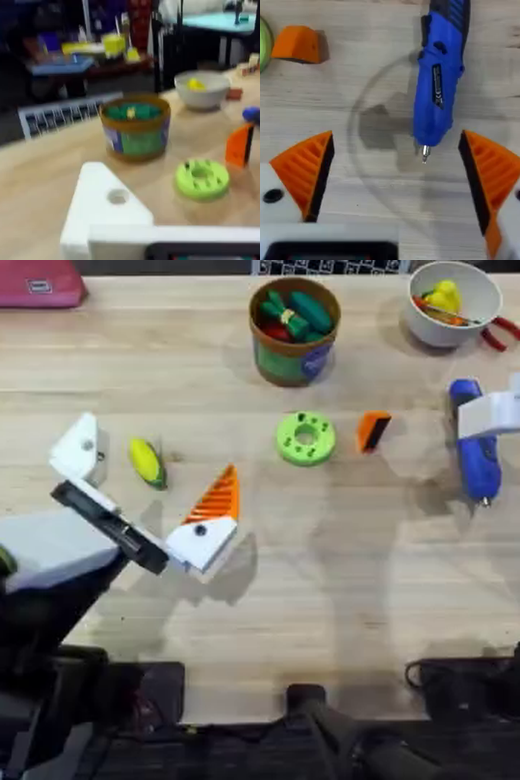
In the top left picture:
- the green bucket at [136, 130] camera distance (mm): 462
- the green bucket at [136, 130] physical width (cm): 12.5
